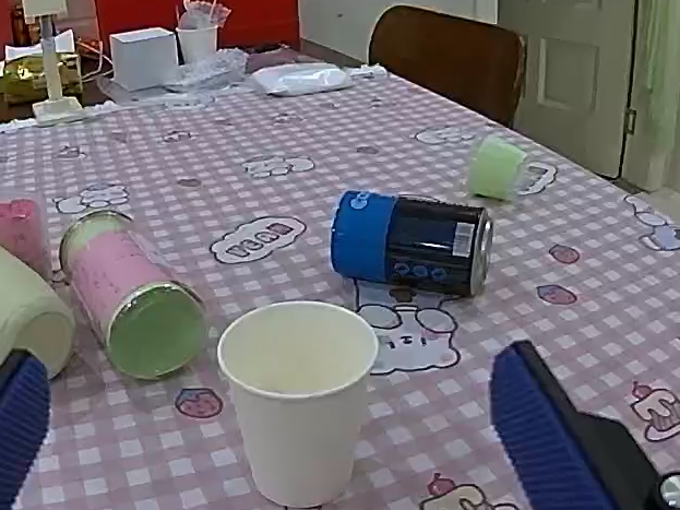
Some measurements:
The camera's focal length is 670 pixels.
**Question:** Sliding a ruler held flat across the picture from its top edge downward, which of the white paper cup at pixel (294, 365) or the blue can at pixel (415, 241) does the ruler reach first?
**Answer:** the blue can

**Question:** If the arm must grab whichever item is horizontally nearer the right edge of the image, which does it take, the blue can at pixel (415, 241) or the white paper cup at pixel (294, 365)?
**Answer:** the blue can

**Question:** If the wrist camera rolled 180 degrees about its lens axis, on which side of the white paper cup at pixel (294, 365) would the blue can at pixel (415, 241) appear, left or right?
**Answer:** left

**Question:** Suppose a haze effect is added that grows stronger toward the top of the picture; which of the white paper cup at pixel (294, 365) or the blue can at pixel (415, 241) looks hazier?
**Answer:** the blue can

